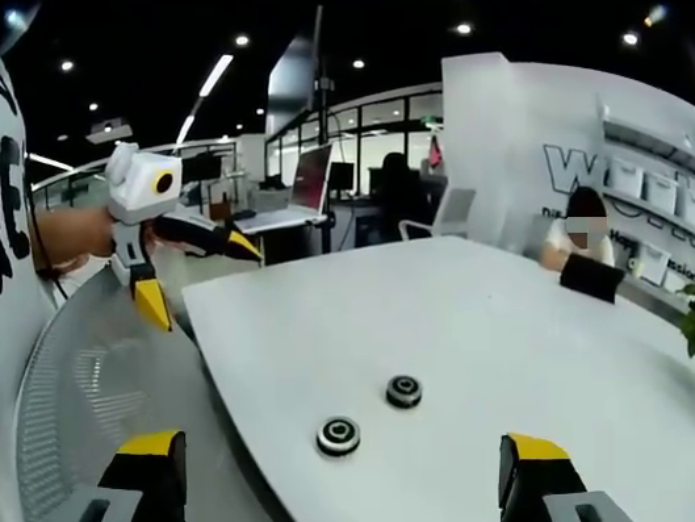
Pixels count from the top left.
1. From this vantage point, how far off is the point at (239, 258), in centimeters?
30.0
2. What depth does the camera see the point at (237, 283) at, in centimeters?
64.1
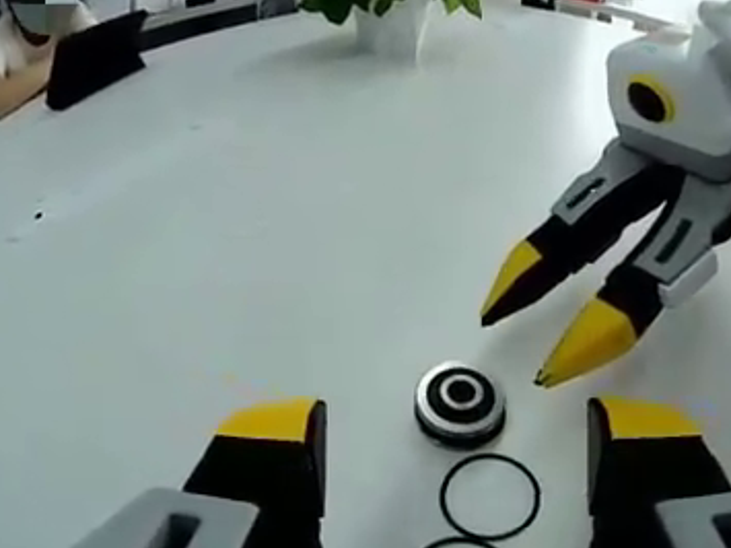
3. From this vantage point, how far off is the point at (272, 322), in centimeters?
25.8
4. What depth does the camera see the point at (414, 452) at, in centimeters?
19.3
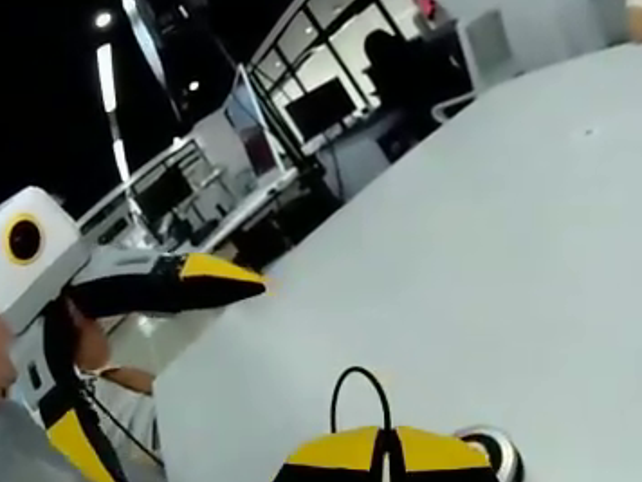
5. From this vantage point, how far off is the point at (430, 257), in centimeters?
37.0
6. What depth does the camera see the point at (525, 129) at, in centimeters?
52.0
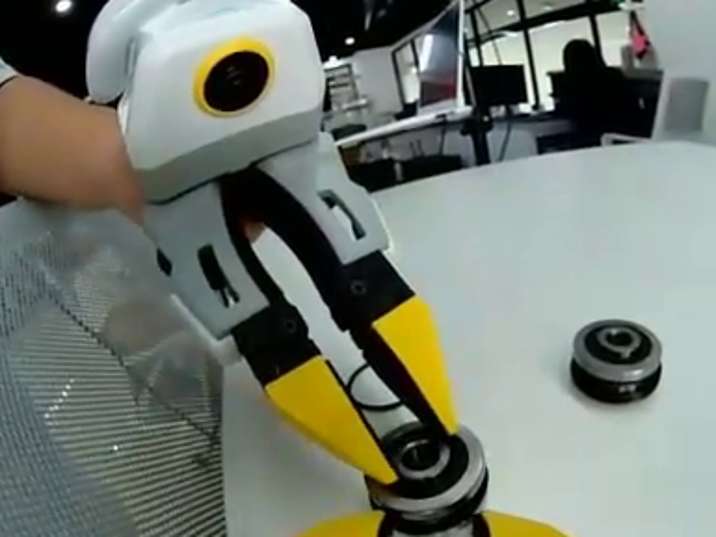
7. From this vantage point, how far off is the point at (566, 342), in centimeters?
18.0
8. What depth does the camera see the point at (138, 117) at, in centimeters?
10.4
